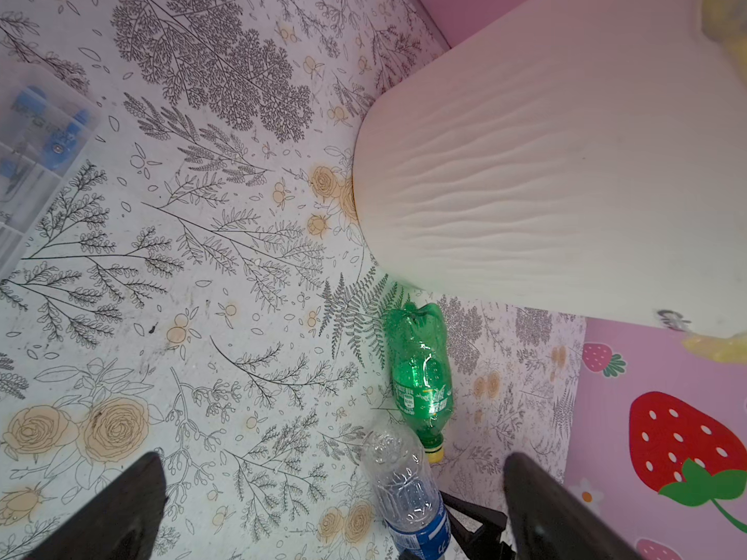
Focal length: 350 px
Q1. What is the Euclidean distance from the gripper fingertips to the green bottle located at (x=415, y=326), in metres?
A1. Approx. 0.266 metres

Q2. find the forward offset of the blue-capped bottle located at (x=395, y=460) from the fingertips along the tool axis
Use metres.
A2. Approx. 0.168 metres

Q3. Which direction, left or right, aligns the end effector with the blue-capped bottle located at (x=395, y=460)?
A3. Right

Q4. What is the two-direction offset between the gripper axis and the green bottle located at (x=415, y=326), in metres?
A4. Right 0.082 metres, then down 0.114 metres

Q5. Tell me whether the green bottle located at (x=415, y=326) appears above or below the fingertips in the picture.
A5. Above

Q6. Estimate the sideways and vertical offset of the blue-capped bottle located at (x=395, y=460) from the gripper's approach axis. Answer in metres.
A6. Right 0.060 metres, then down 0.221 metres

